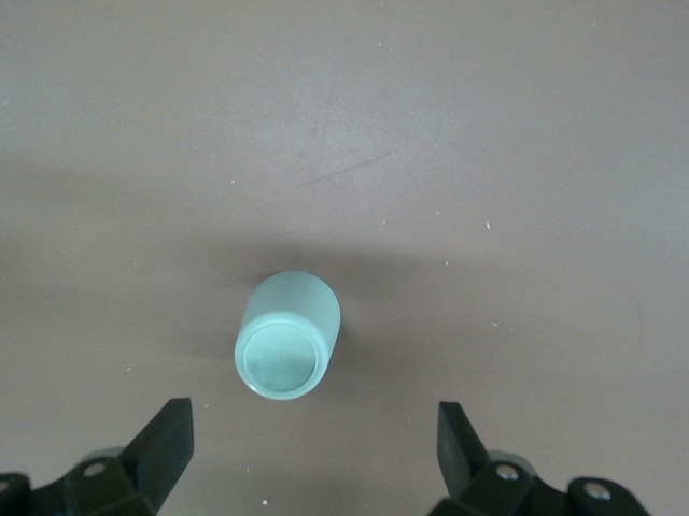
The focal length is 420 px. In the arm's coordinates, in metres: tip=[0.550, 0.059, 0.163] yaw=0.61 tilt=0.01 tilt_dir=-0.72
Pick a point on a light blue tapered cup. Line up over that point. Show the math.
Light blue tapered cup: pixel (291, 323)
Going straight down, the gripper lands at: (327, 339)
Offset right in the picture ≈ -0.020 m
Offset up in the picture ≈ 0.013 m
Picture right, in the arm's axes = (cos(yaw), sin(yaw)) = (cos(0.61), sin(0.61)) = (0.820, 0.573)
Picture up, in the arm's axes = (-sin(yaw), cos(yaw)) = (-0.573, 0.820)
Move = offset right × picture right + offset up × picture up = -0.020 × (0.820, 0.573) + 0.013 × (-0.573, 0.820) = (-0.024, -0.001) m
New position = tip + move = (0.550, 0.059) + (-0.024, -0.001) = (0.526, 0.058) m
Distance to move = √((-0.024)² + (-0.001)²) = 0.024 m
Lined up before moving (within 0.02 m)? 0.024 ≥ 0.02, so no
